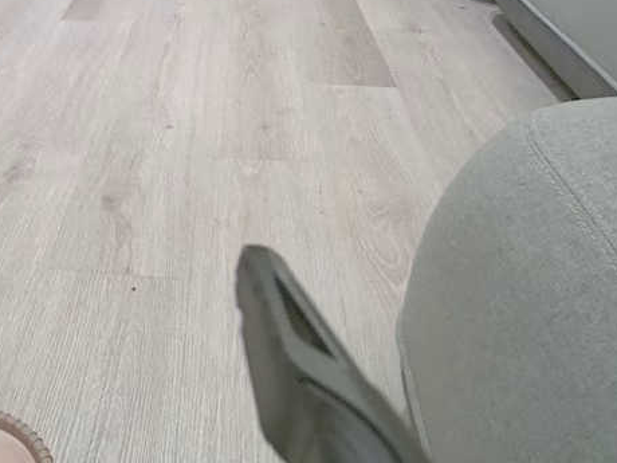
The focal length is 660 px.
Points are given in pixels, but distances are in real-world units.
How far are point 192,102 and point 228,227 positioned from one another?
392mm

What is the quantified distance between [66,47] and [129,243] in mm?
744

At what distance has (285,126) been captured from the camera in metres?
1.220

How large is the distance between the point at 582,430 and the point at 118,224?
672mm

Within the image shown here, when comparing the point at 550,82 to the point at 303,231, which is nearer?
the point at 303,231

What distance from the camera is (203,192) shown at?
1.019m

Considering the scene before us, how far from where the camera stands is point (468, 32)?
1684 mm

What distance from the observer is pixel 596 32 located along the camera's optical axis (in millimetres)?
1251

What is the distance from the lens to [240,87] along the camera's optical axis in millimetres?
1339

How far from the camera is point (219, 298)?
0.837m

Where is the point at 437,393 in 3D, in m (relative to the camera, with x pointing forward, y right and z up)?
(0.551, 0.087, -0.116)

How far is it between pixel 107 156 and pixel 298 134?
1.090 feet

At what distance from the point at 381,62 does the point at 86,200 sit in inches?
30.96

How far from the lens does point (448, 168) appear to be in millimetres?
1165

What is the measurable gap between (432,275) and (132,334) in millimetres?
351

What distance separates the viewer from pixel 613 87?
118.6cm

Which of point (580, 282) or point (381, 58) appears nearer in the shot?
point (580, 282)

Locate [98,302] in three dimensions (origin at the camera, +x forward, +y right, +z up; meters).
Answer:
(0.798, -0.248, -0.091)

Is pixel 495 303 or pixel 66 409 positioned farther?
pixel 66 409

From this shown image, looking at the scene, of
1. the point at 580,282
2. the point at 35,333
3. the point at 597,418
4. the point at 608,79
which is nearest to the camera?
the point at 597,418

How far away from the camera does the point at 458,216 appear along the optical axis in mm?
559

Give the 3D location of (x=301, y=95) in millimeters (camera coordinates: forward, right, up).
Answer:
(1332, -13, 257)

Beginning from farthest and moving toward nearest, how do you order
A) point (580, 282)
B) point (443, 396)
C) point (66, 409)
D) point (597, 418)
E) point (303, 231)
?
1. point (303, 231)
2. point (66, 409)
3. point (443, 396)
4. point (580, 282)
5. point (597, 418)
